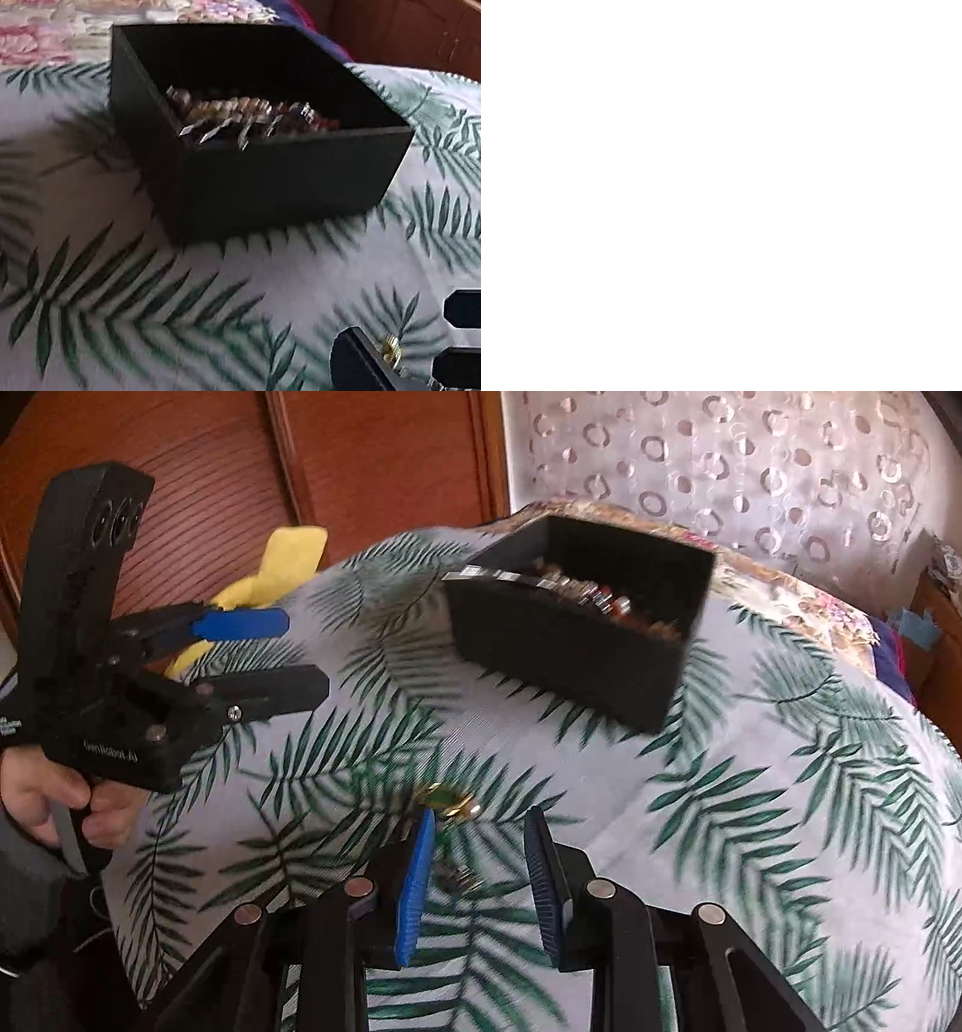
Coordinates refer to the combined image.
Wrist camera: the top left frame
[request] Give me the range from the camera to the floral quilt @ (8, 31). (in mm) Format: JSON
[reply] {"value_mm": 999}
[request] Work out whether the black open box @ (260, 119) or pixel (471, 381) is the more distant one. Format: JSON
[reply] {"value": "black open box @ (260, 119)"}
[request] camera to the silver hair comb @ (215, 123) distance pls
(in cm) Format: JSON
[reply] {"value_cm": 22.1}
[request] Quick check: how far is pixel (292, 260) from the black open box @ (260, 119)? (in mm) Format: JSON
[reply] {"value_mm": 71}
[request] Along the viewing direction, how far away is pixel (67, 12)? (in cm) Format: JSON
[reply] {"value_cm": 113.9}
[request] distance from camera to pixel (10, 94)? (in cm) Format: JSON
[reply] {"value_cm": 27.2}
